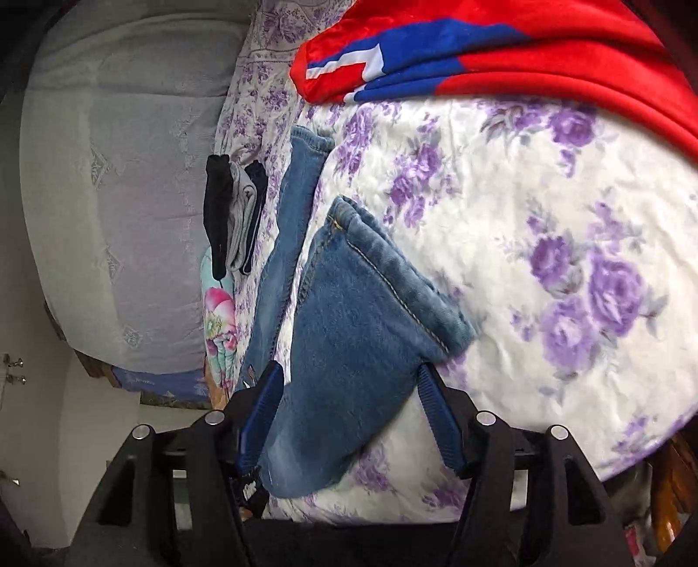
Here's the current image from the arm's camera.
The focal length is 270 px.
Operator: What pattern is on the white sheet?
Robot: The white sheet has purple flowers printed on it.
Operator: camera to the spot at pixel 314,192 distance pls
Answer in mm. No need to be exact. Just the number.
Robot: 264
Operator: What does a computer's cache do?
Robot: A cache keeps frequently used data close at hand so it can be accessed faster.
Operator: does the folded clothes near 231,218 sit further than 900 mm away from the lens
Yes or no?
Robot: No.
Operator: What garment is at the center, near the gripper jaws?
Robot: Jeans
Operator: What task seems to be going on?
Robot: Folding clothes on a bed
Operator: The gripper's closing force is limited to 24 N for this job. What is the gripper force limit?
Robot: The gripper's closing force is limited to 24 N.
